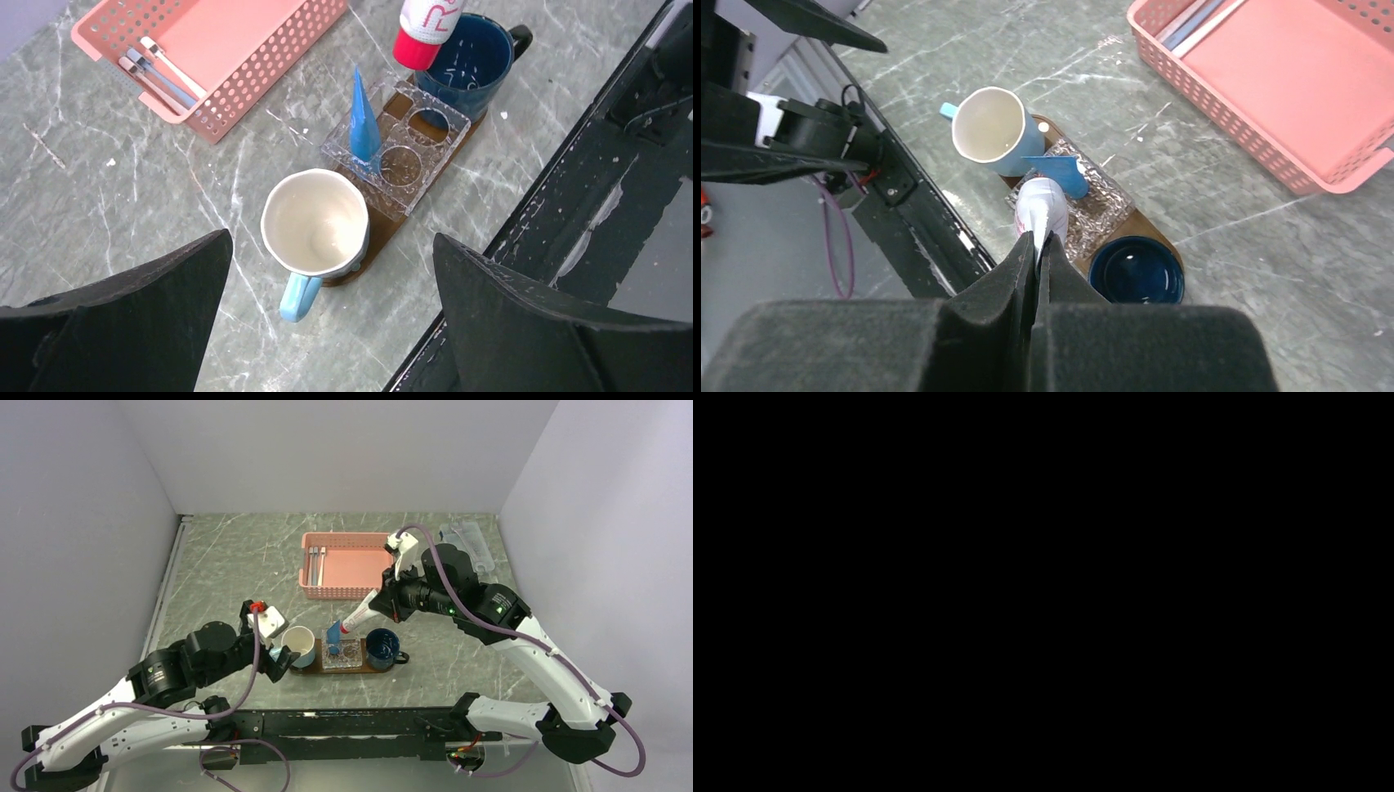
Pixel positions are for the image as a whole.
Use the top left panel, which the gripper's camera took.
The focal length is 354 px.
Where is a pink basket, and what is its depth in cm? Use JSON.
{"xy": [270, 78], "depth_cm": 44.9}
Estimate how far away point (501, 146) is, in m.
0.417
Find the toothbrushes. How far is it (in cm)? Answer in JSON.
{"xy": [168, 84], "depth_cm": 47.6}
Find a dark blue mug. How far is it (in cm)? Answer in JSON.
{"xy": [470, 69], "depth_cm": 39.6}
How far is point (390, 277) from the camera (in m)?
0.386
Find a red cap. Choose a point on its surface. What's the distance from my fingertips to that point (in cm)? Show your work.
Where the fingertips would meet: at (331, 239), depth: about 14.9 cm
Red cap: at (416, 51), depth: about 20.9 cm
Ahead = object depth - fingertip depth = 20.9 - 14.9 = 6.0 cm
Right of the fingertips: about 4.8 cm
Down from the fingertips: about -10.4 cm
Distance = sqrt(ahead^2 + right^2 + down^2) = sqrt(6.0^2 + 4.8^2 + (-10.4)^2) = 12.9 cm
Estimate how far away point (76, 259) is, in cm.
42.5
